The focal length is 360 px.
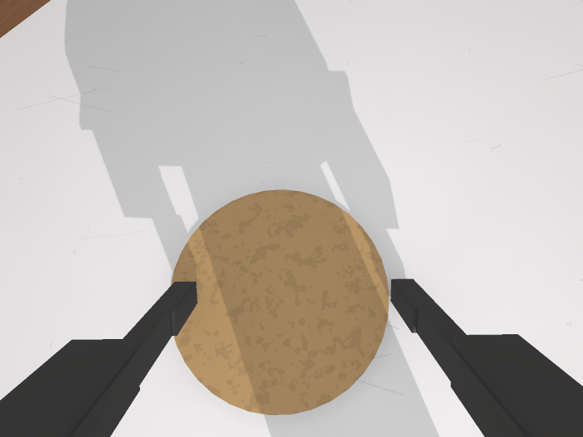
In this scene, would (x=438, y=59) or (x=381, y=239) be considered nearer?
(x=381, y=239)

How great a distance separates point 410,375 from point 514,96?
0.461 feet

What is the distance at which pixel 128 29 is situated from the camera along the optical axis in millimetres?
204

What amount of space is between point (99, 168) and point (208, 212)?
6.2cm

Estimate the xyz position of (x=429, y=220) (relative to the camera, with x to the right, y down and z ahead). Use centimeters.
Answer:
(6.2, 0.1, 16.0)

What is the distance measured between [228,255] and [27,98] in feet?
0.480

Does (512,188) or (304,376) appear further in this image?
(512,188)

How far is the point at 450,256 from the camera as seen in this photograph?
155 millimetres

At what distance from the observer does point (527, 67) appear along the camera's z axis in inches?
7.05

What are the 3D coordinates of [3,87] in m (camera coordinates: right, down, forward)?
(-0.159, -0.072, 0.198)

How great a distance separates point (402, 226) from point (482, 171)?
0.046 metres

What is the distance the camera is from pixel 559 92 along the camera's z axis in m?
0.174

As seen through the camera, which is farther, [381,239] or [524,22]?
[524,22]

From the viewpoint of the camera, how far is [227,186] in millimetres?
171

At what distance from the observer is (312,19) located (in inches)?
7.75

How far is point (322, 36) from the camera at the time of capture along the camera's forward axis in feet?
0.634

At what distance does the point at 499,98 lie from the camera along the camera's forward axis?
0.175 m
